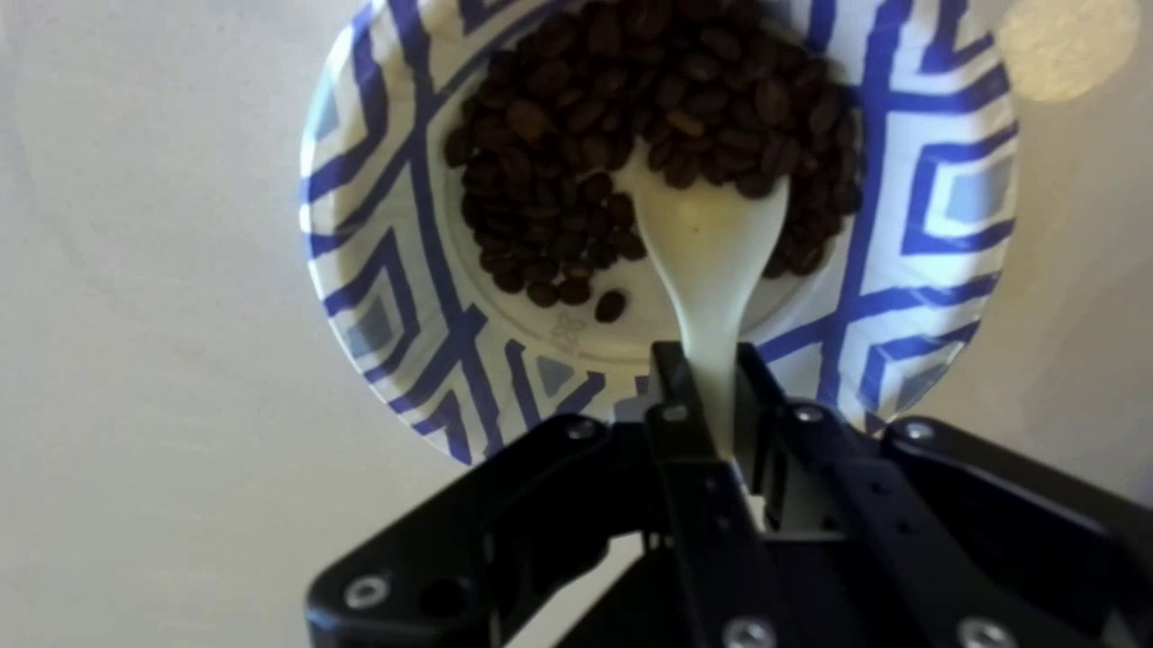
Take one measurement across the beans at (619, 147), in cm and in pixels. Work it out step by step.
True size ≈ 9.6 cm
Edge pixels: (463, 169), (855, 116)
Size in pixels = √((855 - 463)² + (169 - 116)²) = 396 px
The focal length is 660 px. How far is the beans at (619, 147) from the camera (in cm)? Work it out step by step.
Distance from the camera = focal length · true size / size in pixels = 660 · 9.6 / 396 = 16.0 cm
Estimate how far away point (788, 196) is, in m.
0.17
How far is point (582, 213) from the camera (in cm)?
17.1
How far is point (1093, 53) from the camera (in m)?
0.15
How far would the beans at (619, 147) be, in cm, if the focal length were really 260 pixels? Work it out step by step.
Distance from the camera = focal length · true size / size in pixels = 260 · 9.6 / 396 = 6.3 cm
